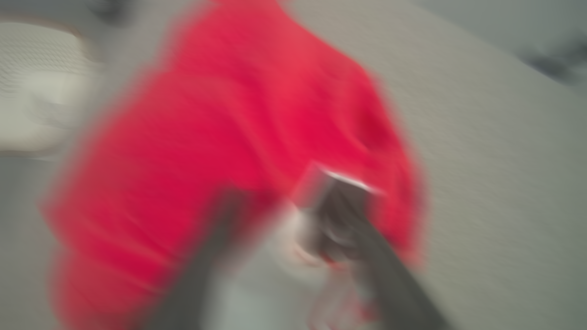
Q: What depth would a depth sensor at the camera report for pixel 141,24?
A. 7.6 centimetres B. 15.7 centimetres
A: B. 15.7 centimetres
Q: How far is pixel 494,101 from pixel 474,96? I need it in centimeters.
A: 2.3 centimetres
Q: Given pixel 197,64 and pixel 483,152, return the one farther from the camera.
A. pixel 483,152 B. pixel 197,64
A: A. pixel 483,152
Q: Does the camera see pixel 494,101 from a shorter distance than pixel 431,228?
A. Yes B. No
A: B. No
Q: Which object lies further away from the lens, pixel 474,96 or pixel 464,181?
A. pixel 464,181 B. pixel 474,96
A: B. pixel 474,96
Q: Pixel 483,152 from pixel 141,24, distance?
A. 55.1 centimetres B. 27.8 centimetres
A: B. 27.8 centimetres
